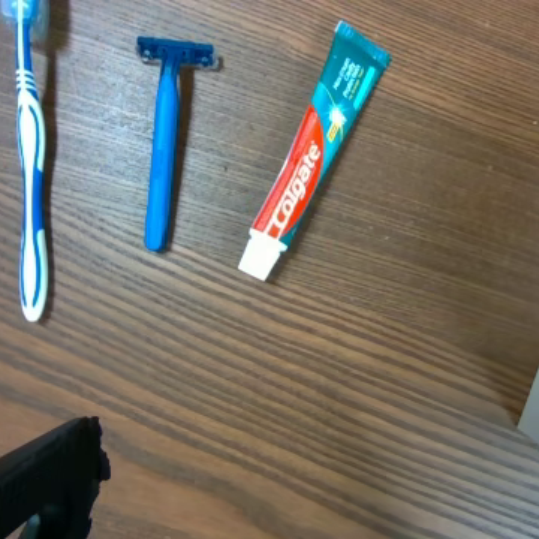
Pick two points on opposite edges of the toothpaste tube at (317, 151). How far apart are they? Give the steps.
True size ≈ 14.1 cm
Edge pixels: (263, 278), (365, 39)
Size in the image = √((365 − 263)² + (278 − 39)²) = 260 px
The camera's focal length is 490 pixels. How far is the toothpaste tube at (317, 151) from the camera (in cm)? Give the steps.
Depth = focal length × true size ÷ size in the image = 490 × 14.1 ÷ 260 = 26.6 cm
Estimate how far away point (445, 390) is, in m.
0.28
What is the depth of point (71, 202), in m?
0.26
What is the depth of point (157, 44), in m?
0.26
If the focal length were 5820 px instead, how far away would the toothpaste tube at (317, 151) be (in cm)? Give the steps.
Depth = focal length × true size ÷ size in the image = 5820 × 14.1 ÷ 260 = 315.6 cm
